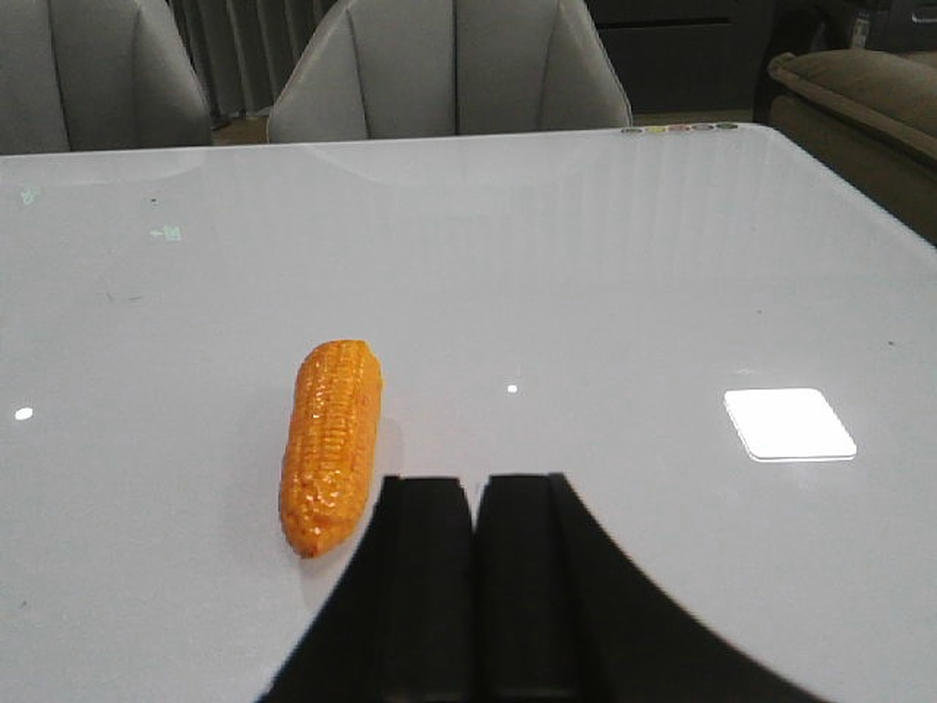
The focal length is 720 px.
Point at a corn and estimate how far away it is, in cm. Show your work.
Pixel: (337, 402)
Edge pixels: (287, 442), (372, 453)
Size in pixels = sqrt((372 - 287)^2 + (453 - 442)^2) = 86 px
Real size ≈ 3.9 cm
Depth = focal length * real size / size in pixels = 720 * 3.9 / 86 = 32.7 cm
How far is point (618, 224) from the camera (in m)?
0.619
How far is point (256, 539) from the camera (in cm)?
33.1
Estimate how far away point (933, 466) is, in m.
0.354
